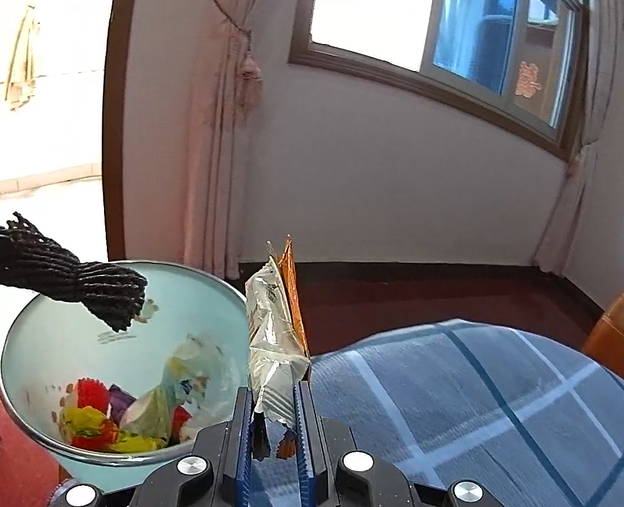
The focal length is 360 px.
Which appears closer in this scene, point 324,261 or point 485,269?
point 324,261

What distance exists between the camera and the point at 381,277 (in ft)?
5.495

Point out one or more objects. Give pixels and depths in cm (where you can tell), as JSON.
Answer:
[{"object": "round table", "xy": [479, 402], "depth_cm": 24.4}, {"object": "cord", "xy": [79, 281]}, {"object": "bin", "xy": [38, 325], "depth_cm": 25.1}]

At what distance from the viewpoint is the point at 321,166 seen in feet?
4.283

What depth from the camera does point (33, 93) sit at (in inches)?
72.51

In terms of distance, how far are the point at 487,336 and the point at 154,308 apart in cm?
34.1

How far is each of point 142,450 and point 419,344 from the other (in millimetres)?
255

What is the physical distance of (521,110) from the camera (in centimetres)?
161.6

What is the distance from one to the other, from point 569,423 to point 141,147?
3.864ft

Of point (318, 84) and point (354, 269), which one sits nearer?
point (318, 84)

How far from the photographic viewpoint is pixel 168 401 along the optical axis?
329 millimetres

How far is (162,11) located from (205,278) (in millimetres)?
949

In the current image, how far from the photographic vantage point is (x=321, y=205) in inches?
54.61

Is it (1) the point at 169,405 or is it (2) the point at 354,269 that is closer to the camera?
(1) the point at 169,405

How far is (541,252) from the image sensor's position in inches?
83.09

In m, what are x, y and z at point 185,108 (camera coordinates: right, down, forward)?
(-0.363, -0.451, 0.992)

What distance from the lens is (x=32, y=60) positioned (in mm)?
1688

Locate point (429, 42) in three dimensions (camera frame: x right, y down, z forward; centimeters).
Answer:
(50.2, -88.3, 126.8)
